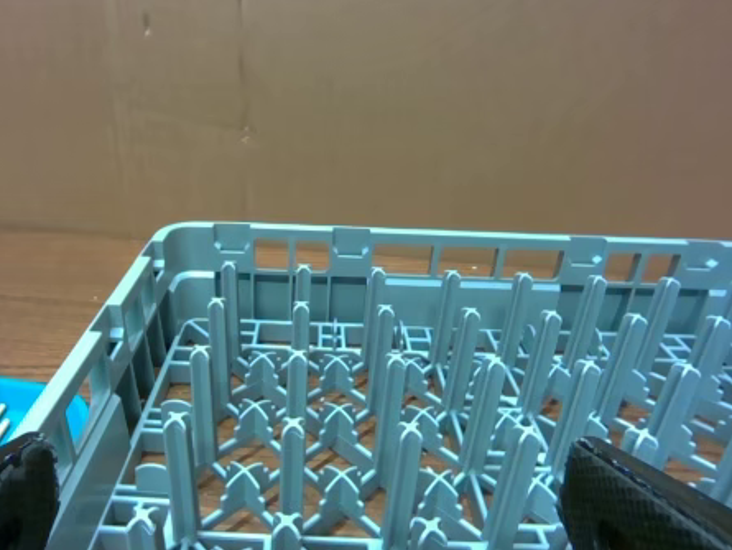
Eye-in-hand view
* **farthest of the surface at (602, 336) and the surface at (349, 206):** the surface at (349, 206)
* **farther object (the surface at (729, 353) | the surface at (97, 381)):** the surface at (729, 353)
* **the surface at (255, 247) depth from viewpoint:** 42.4 centimetres
